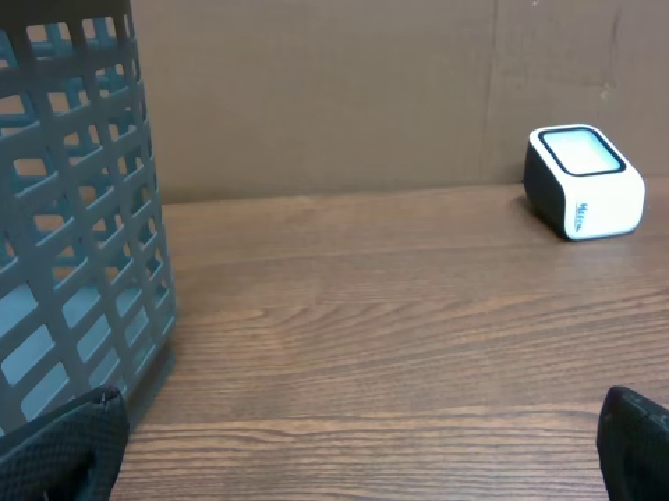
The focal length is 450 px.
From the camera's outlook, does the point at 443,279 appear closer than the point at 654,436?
No

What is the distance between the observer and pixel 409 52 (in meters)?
0.545

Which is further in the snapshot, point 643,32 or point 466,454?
point 643,32

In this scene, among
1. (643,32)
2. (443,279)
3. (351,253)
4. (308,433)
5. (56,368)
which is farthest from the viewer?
(643,32)

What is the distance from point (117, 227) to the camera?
0.267m

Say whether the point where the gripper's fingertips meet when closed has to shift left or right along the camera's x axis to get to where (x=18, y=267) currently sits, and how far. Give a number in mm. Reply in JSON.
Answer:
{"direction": "left", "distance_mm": 131}

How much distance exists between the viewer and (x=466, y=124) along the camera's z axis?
23.02 inches

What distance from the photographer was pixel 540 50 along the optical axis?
1.748 ft

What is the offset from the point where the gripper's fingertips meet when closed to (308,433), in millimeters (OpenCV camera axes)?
(-20, 84, 196)

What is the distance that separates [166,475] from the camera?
0.275 m

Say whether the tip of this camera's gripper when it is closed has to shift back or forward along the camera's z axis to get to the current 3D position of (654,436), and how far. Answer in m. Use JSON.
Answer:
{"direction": "back", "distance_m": 0.025}

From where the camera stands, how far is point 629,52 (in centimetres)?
52.5

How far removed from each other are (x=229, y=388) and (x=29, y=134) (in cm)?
20.9

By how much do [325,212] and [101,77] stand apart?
0.356 m

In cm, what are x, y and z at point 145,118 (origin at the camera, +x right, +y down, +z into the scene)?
(-11.4, -8.0, 27.9)

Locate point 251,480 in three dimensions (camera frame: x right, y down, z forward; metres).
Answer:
(-0.048, 0.135, 0.266)

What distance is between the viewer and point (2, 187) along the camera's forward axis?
0.178 metres

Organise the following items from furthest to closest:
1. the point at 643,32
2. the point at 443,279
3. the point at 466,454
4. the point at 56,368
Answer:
the point at 643,32
the point at 443,279
the point at 466,454
the point at 56,368

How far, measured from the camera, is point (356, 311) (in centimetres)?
39.6

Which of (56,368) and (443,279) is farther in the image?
(443,279)

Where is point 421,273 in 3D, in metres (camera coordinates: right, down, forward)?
(0.085, 0.022, 0.438)

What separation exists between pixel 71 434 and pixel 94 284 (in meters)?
0.185

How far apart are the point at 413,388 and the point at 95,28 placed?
282 mm

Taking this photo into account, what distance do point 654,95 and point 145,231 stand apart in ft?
2.006

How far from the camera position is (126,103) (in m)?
0.256

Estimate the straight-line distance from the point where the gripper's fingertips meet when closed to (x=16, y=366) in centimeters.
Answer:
16.7

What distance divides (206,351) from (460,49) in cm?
44.7
